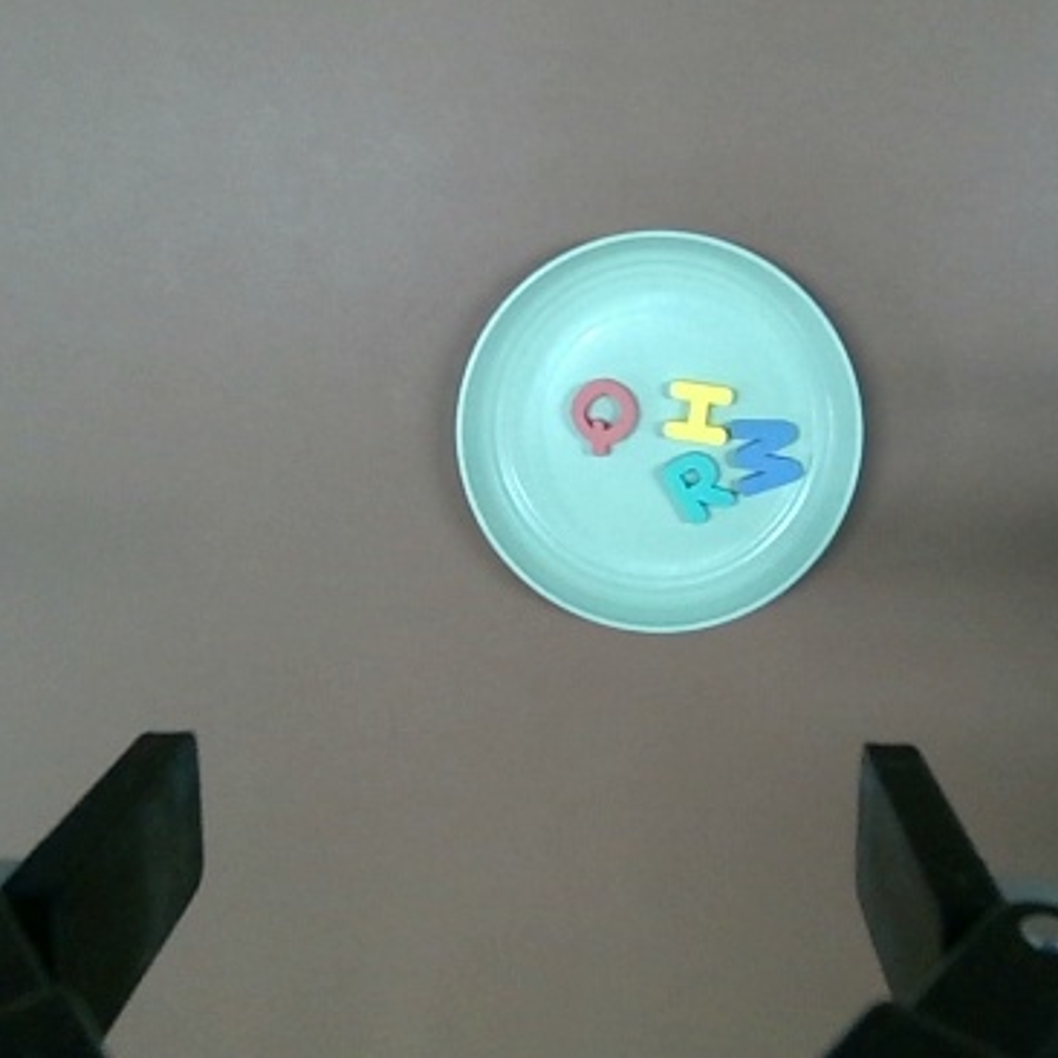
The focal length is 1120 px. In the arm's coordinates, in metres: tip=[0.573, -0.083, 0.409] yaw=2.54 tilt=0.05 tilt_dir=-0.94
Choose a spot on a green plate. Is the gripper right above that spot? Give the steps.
Green plate: at (646, 530)
Where the gripper would land: (618, 440)
Gap right in the picture ~ 0.013 m
Gap up in the picture ~ -0.047 m
Picture right, in the arm's axes = (cos(yaw), sin(yaw)) = (cos(2.54), sin(2.54)) = (-0.824, 0.566)
Picture up, in the arm's axes = (-sin(yaw), cos(yaw)) = (-0.566, -0.824)
Move = gap right * picture right + gap up * picture up = 0.013 * (-0.824, 0.566) + (-0.047) * (-0.566, -0.824) = (0.016, 0.046) m
Target = tip + move = (0.573, -0.083) + (0.016, 0.046) = (0.589, -0.037) m
Length of the move = sqrt(0.016**2 + 0.046**2) = 0.049 m
Lined up (within 0.02 m)? 0.049 >= 0.02, so no
